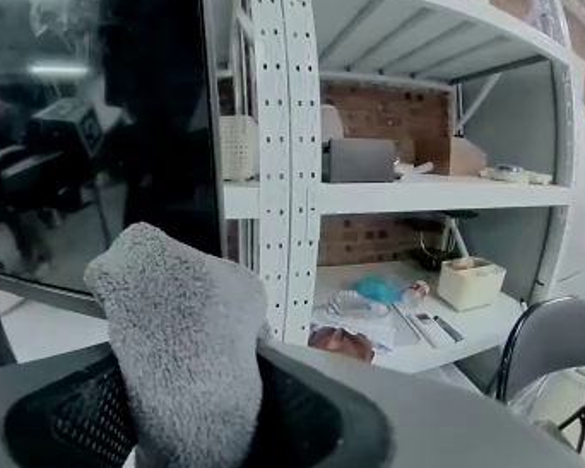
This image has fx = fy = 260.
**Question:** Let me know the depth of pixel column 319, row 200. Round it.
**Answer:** 49 centimetres

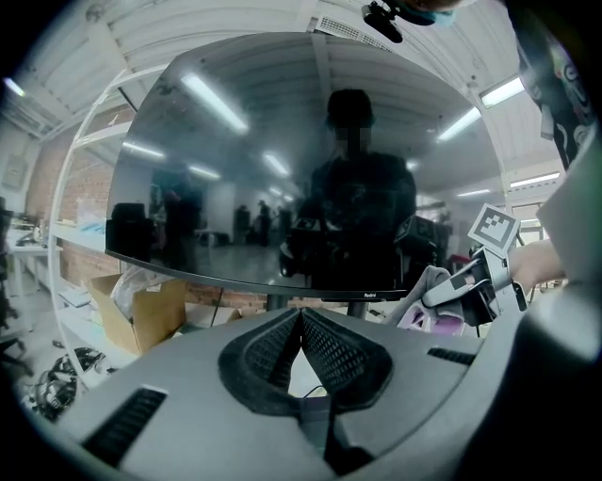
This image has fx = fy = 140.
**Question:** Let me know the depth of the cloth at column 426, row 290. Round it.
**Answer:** 19 centimetres

